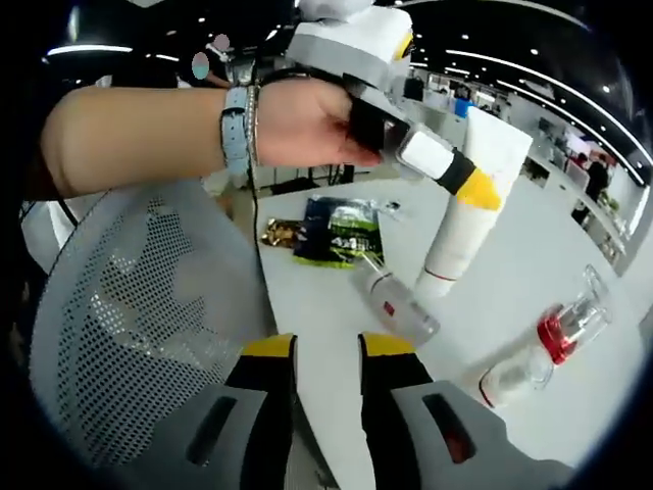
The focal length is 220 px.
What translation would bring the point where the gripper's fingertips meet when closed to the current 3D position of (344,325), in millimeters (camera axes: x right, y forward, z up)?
(5, 84, -31)

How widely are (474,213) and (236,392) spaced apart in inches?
6.80

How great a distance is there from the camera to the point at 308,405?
0.15 meters

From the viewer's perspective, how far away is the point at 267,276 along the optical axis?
0.25 m

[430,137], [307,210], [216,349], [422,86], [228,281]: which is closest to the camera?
[430,137]

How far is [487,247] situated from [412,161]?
30.8 cm

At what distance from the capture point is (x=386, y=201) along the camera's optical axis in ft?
1.26

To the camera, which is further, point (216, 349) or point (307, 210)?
point (307, 210)

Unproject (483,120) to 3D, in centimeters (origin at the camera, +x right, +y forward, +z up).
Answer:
(10.1, 9.8, 7.9)

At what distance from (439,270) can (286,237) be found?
20.7cm

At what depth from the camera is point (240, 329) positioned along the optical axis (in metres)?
0.19

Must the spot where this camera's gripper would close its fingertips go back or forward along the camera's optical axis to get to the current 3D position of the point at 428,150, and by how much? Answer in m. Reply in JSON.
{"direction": "back", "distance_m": 0.026}

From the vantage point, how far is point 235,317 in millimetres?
190

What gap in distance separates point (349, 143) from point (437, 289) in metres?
0.15

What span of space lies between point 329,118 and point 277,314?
191 millimetres

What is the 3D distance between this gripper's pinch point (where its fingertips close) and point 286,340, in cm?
4.4

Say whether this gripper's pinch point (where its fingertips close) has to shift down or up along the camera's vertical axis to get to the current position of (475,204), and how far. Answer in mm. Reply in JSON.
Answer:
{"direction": "up", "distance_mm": 81}

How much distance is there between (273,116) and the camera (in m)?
0.12

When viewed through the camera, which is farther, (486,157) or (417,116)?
(417,116)

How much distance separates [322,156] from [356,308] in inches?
6.27

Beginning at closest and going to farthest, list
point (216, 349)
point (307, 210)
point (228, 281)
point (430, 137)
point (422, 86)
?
point (430, 137)
point (216, 349)
point (228, 281)
point (307, 210)
point (422, 86)

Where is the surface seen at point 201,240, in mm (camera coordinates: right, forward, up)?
(-127, 189, 1)

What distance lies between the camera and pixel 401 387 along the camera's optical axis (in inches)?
2.44

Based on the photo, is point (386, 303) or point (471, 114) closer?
point (471, 114)

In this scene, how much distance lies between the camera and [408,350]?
0.272 ft

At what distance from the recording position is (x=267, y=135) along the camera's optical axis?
12.4 cm

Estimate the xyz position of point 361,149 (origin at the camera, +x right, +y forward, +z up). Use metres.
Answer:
(0.023, 0.139, 0.064)
